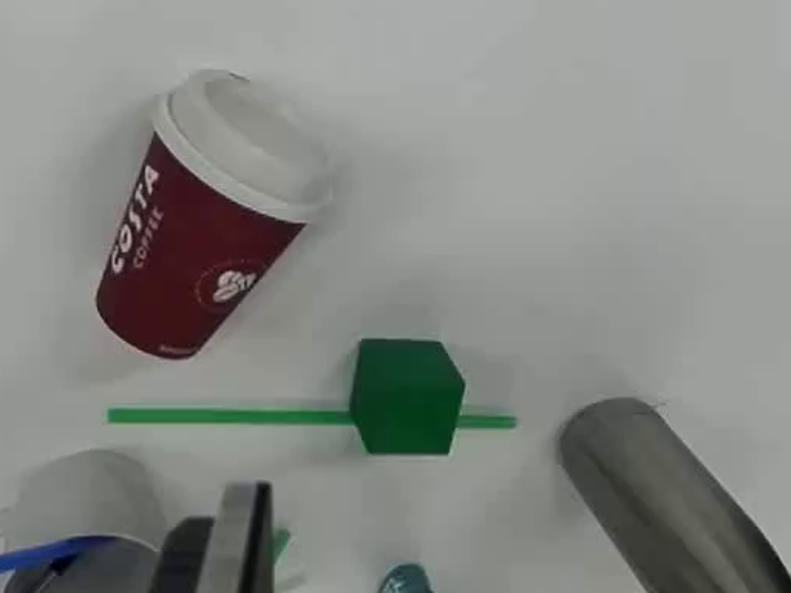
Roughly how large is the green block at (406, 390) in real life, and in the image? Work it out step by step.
Actual size ≈ 6.5 cm
Edge pixels: (405, 452), (408, 340)
Size in pixels = sqrt((408 - 405)^2 + (452 - 340)^2) = 112 px
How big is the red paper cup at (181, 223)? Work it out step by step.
Actual size ≈ 13.4 cm
Edge pixels: (102, 315), (285, 104)
Size in pixels = sqrt((285 - 102)^2 + (315 - 104)^2) = 279 px
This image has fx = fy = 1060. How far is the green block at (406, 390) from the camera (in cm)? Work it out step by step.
Depth = focal length * actual size / size in pixels = 1060 * 6.5 / 112 = 61.5 cm
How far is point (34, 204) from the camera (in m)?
0.525
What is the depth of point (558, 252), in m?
0.610
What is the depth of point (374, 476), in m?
0.668
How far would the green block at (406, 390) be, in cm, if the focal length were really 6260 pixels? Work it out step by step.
Depth = focal length * actual size / size in pixels = 6260 * 6.5 / 112 = 363.3 cm
